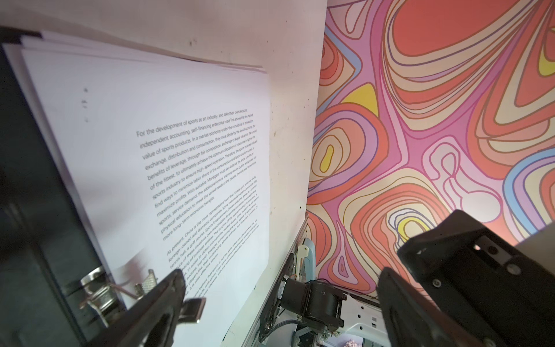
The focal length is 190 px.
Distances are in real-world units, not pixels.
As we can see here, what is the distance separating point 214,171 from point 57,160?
0.353 ft

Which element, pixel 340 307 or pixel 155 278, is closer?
pixel 155 278

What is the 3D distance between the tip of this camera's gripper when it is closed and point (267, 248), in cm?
28.2

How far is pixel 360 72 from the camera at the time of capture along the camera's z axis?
57.4 cm

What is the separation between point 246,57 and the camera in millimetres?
210

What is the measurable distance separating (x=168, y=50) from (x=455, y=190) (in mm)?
729

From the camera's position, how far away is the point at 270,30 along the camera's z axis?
0.824ft

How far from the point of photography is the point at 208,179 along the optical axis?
0.595 ft

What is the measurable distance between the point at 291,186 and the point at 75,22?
40.3cm

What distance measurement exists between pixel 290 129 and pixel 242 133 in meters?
0.175

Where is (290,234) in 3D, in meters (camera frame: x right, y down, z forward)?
(0.031, 0.158, 0.521)

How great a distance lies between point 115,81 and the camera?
0.102m

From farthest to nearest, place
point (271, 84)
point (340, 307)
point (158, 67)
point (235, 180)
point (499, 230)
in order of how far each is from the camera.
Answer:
point (499, 230) > point (340, 307) > point (271, 84) > point (235, 180) > point (158, 67)

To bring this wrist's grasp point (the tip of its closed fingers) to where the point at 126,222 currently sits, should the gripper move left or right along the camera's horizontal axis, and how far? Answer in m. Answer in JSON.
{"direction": "left", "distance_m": 0.092}

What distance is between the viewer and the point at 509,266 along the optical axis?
141 mm

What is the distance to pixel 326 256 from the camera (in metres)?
0.762

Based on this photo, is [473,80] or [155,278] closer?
[155,278]

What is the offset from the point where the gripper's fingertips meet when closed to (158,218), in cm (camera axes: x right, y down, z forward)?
(-8.4, -1.9, 4.3)

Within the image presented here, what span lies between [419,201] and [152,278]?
27.22 inches

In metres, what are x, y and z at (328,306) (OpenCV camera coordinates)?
(0.103, 0.263, 0.403)

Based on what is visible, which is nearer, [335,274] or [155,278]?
[155,278]

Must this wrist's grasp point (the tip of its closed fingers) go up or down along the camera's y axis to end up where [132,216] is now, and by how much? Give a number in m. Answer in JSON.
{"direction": "up", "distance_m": 0.024}

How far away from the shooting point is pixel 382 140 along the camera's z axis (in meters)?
0.594

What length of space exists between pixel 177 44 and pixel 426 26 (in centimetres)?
63.6

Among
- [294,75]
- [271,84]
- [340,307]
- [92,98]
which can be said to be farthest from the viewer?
[340,307]

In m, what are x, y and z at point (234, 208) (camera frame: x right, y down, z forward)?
(-0.053, 0.042, 0.234)

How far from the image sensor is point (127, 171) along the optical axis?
0.114 m
